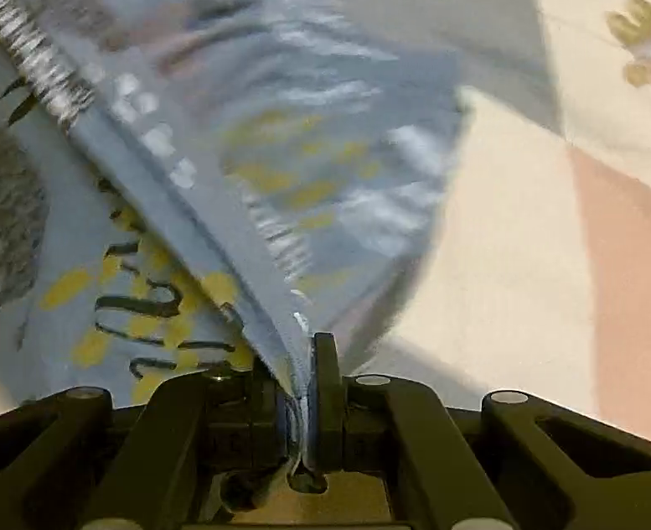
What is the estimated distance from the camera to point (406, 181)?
239 millimetres

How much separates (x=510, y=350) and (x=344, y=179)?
9.6cm

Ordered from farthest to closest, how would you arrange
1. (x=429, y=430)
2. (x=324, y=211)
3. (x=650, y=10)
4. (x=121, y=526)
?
(x=650, y=10) > (x=324, y=211) > (x=429, y=430) > (x=121, y=526)

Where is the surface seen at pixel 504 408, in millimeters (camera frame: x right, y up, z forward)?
(27, -22, 88)

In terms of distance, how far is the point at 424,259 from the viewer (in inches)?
9.91

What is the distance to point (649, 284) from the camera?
24.5 centimetres

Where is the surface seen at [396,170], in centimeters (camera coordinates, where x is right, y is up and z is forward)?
(2.8, 3.7, 24.0)

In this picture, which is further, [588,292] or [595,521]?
[588,292]

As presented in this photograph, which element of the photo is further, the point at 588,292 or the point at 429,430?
the point at 588,292

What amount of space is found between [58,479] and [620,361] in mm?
232

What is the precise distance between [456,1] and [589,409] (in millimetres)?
202

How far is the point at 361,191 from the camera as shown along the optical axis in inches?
9.25

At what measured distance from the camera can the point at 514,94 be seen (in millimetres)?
269

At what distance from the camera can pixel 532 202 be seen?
0.256m

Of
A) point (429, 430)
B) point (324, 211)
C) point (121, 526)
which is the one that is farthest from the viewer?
point (324, 211)

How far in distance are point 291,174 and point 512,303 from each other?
10.4 centimetres

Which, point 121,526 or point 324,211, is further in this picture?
point 324,211

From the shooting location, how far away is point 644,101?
0.262 metres

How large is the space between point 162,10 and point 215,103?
59 millimetres

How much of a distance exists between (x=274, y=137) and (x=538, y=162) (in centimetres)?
11.6

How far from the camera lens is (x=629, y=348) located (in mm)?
240

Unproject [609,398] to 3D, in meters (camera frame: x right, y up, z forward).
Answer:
(0.118, -0.058, 0.236)

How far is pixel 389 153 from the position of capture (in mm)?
242
